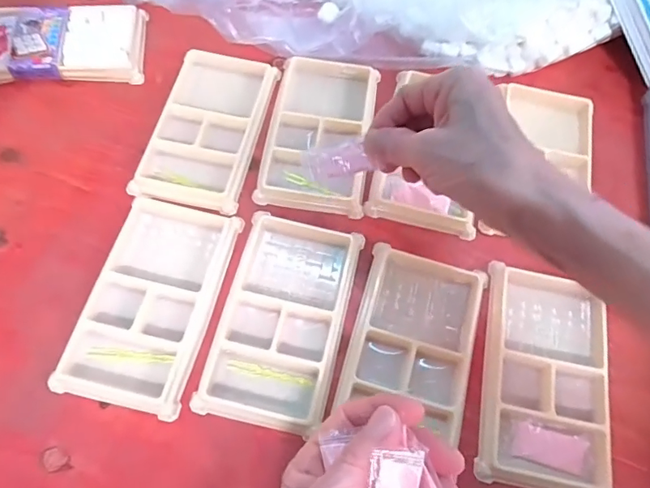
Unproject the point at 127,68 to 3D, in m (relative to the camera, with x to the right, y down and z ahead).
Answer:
(-0.160, -0.142, 0.384)

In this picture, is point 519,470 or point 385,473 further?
point 519,470

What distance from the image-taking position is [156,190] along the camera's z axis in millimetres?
344

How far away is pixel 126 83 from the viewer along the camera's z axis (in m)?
0.387

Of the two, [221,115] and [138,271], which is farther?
[221,115]

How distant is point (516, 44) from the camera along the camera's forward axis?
0.398 m

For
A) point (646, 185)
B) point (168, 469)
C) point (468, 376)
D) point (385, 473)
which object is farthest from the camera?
point (646, 185)

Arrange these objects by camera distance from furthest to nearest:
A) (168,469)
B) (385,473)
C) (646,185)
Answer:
(646,185) > (168,469) > (385,473)

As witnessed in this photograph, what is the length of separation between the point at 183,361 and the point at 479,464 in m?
0.187

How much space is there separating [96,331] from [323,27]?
0.294 metres

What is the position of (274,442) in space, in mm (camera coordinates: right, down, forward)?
(-30, 119, 285)

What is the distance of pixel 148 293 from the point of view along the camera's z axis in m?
0.308

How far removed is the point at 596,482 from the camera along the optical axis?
0.908ft

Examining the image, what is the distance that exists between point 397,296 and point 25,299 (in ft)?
0.812

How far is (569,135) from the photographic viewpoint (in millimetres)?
384

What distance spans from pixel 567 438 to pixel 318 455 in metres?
0.161

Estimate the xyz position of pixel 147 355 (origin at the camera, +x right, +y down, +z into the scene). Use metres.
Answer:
(-0.112, 0.070, 0.298)

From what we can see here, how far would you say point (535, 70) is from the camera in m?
0.403

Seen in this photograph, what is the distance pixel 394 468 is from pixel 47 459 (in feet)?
0.668

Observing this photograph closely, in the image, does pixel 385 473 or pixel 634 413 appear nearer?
pixel 385 473

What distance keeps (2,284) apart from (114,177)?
10.3 centimetres

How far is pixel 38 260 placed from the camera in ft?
1.056

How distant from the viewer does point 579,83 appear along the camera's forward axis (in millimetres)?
414
